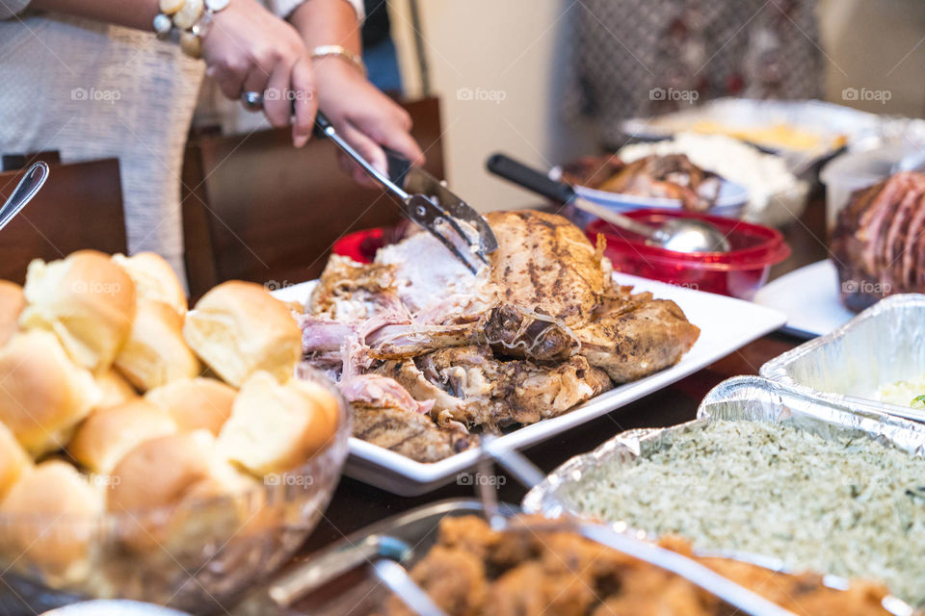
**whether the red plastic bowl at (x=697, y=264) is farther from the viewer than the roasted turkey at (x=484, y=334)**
yes

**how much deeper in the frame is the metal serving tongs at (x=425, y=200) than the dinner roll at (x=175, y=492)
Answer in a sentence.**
Subtracting the depth of the dinner roll at (x=175, y=492) from that of the metal serving tongs at (x=425, y=200) gives 1.6 ft.

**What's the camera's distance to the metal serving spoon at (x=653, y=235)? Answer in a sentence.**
The z-distance from the camera to the metal serving spoon at (x=653, y=235) is 4.8 ft.

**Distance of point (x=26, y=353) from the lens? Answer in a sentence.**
The estimated depth of point (x=26, y=353) from the camera is 2.7 ft.

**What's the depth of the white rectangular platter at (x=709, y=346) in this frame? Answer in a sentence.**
The white rectangular platter at (x=709, y=346) lies at roughly 3.9 ft from the camera.

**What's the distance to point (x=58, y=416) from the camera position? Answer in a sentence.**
The distance between the camera and point (x=58, y=416) comes out to 2.7 ft.

